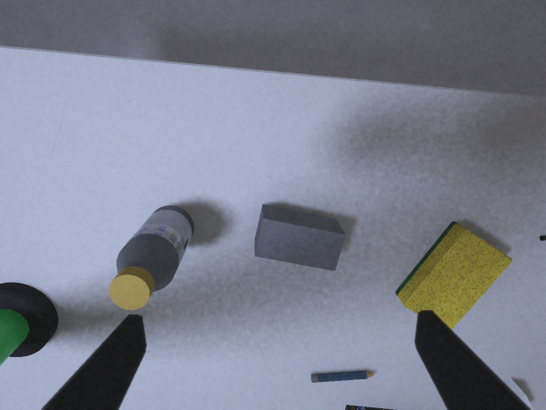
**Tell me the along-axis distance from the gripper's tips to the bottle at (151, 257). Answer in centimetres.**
around 14.6 cm

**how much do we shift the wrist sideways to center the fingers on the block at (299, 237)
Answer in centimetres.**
2.2 cm to the right

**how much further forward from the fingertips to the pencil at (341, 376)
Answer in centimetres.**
around 25.8 cm

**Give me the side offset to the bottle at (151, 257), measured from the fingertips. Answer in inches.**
4.0 in to the left

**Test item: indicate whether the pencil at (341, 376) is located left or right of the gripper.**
right

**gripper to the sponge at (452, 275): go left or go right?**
right

